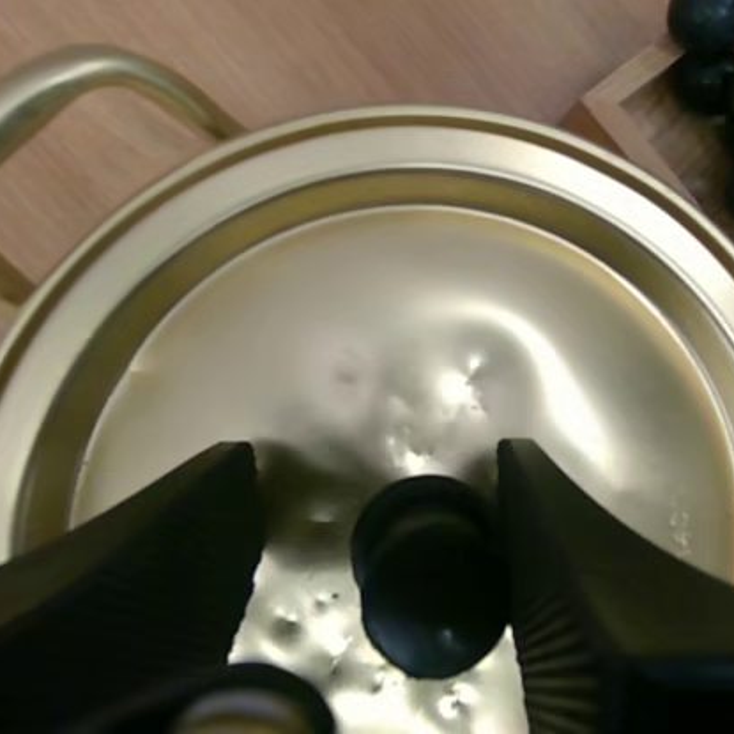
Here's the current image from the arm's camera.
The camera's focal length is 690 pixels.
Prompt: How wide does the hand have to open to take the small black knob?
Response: Around 0.9 inches

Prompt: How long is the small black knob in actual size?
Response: Around 1.3 inches

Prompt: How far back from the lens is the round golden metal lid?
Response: Around 5.2 inches

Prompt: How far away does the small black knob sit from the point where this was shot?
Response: Around 4.1 inches

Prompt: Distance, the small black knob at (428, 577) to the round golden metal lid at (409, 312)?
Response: Around 1.9 inches

